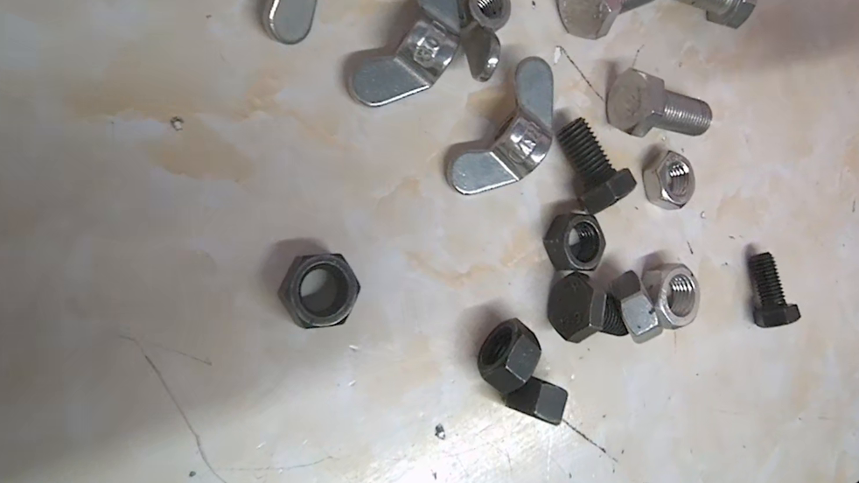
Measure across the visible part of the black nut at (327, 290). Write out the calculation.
Real span ~ 2.3 cm
Edges: (280, 290), (359, 290)
Span in pixels = 359 - 280 = 79 px
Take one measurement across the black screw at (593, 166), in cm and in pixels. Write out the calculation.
Real span ~ 3.4 cm
Edges: (567, 124), (615, 202)
Span in pixels = sqrt((615 - 567)**2 + (202 - 124)**2) = 92 px
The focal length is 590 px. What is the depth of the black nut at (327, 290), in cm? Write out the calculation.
Distance = focal length * real span / span in pixels = 590 * 2.3 / 79 = 17.2 cm
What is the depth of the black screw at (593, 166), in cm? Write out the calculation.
Distance = focal length * real span / span in pixels = 590 * 3.4 / 92 = 21.8 cm
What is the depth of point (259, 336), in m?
0.174
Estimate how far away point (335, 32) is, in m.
0.193
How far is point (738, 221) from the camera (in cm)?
28.5
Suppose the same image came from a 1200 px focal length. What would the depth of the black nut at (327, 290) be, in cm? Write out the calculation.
Distance = focal length * real span / span in pixels = 1200 * 2.3 / 79 = 34.9 cm
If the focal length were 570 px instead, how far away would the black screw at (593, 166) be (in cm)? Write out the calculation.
Distance = focal length * real span / span in pixels = 570 * 3.4 / 92 = 21.1 cm
